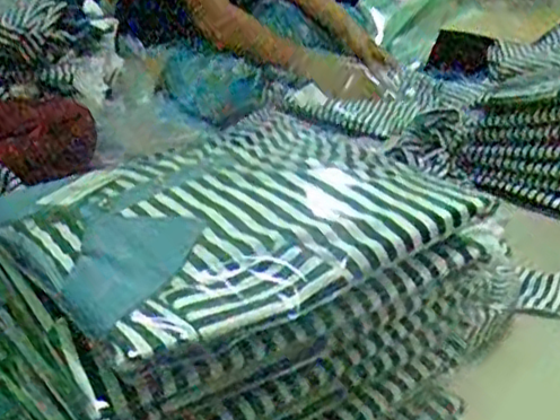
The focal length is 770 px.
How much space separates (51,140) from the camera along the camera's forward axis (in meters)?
1.450

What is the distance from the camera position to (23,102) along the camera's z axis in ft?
4.503

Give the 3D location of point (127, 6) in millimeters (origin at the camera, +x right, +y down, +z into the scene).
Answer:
(-287, -382, 1430)

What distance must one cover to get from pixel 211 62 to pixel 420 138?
532 mm

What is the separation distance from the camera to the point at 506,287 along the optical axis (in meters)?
0.996

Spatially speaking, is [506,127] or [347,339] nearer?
[347,339]

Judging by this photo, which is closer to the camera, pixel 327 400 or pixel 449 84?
pixel 327 400

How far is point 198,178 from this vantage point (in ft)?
1.744

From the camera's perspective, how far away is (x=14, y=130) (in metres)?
1.401

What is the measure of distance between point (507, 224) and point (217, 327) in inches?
32.31

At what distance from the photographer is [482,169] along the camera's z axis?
1222 mm

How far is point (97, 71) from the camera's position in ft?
4.585

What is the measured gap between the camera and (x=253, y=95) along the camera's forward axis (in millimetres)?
1606

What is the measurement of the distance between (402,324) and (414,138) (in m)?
0.771

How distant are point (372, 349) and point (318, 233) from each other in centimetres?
8.4

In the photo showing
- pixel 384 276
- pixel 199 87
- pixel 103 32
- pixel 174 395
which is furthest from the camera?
pixel 199 87

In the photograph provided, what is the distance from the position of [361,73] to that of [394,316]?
1115mm

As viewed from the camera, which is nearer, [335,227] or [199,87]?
[335,227]

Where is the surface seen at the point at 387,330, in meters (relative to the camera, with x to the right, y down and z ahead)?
(0.070, 0.078, 0.500)

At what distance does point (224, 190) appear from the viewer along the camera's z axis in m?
0.518

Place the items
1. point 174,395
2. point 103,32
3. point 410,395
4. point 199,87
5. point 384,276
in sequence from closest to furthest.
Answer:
point 174,395 → point 384,276 → point 410,395 → point 103,32 → point 199,87

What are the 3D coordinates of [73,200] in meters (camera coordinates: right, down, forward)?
(-0.144, -0.007, 0.532)

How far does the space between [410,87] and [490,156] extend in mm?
422
